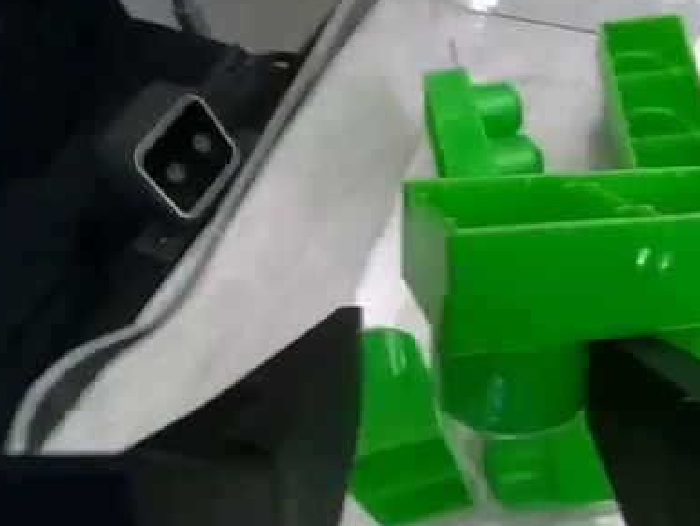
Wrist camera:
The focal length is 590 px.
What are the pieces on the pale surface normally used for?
They look like toy building bricks, which are normally joined together to build things.
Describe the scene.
Several green plastic pieces with hollow boxy and rounded parts lie on a pale surface, and one is close to the camera between dark gripper fingers. On the left is something dark with a grey edge. A black fitting with a metallic rim and two round shapes inside is also there.
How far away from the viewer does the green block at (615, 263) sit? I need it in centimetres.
7.8 cm
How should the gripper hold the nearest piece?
Grip it firmly by opposite sides.
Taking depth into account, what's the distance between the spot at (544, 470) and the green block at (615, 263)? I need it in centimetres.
9.2 cm
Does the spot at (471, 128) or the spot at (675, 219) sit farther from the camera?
the spot at (471, 128)
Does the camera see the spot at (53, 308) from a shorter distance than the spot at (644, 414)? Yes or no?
no
